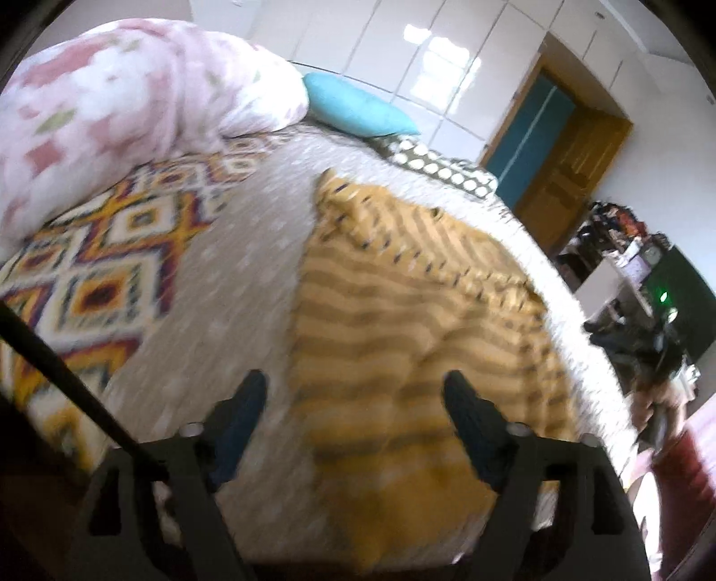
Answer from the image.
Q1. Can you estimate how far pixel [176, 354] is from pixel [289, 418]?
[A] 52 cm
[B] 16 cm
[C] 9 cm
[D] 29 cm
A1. C

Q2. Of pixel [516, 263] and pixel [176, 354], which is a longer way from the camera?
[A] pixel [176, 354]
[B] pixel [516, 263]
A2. B

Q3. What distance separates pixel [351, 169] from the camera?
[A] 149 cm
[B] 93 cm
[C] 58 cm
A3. C

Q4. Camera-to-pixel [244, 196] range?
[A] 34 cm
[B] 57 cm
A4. A

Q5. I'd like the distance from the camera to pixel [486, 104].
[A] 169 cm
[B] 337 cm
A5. A

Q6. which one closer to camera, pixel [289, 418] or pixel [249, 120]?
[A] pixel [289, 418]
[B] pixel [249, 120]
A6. A

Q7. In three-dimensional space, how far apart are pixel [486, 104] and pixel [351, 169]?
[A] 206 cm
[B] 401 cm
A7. A

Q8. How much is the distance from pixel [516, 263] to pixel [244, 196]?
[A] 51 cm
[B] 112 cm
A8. A

